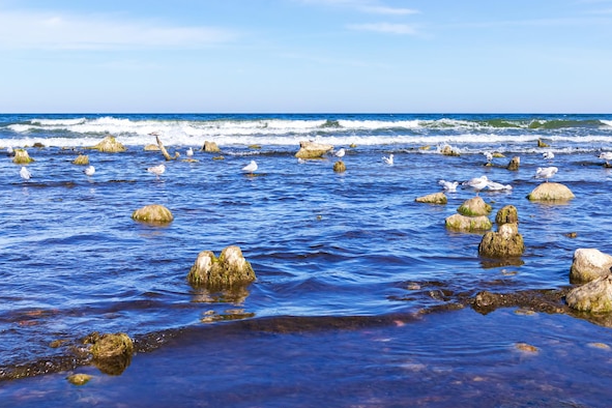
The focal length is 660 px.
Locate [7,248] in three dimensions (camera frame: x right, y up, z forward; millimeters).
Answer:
(-4955, -731, 10900)

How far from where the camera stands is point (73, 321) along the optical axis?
7202 millimetres

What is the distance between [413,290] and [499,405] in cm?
328

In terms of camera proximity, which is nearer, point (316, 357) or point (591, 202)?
point (316, 357)

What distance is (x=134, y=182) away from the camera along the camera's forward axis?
68.0 ft

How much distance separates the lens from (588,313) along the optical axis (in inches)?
301

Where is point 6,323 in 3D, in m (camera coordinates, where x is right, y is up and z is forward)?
(-3.25, -1.30, 7.13)

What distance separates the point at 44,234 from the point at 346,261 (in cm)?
579

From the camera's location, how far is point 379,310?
7.68 meters

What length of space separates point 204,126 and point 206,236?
48253 millimetres

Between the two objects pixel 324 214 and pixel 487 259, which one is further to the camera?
pixel 324 214

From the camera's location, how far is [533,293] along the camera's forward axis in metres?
8.32

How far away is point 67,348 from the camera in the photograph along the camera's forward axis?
251 inches

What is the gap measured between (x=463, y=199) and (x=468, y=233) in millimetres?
4845

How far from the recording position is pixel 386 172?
24332mm

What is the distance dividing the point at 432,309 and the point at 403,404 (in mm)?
2553

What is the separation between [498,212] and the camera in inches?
537

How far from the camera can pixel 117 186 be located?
19.6 m

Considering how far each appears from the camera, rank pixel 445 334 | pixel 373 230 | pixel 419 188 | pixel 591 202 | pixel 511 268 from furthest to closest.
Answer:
pixel 419 188
pixel 591 202
pixel 373 230
pixel 511 268
pixel 445 334

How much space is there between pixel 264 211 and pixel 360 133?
126 feet

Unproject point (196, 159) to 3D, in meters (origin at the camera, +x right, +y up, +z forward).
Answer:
(-4.77, 1.91, 28.53)

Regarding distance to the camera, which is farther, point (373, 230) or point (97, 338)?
point (373, 230)

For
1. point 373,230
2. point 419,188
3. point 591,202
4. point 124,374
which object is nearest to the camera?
point 124,374
